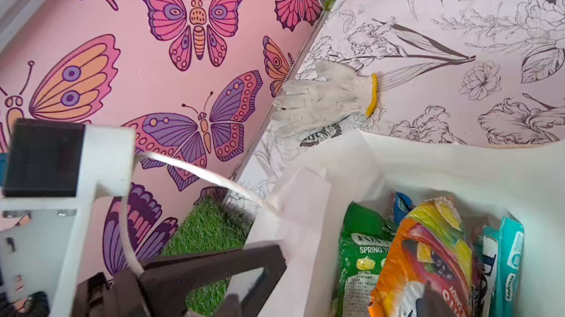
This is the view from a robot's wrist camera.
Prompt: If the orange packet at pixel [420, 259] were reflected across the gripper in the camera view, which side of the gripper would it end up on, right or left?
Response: left

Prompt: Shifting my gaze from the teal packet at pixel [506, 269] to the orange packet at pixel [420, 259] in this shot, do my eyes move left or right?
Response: left

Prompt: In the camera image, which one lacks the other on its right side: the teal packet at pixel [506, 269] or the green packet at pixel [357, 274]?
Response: the teal packet

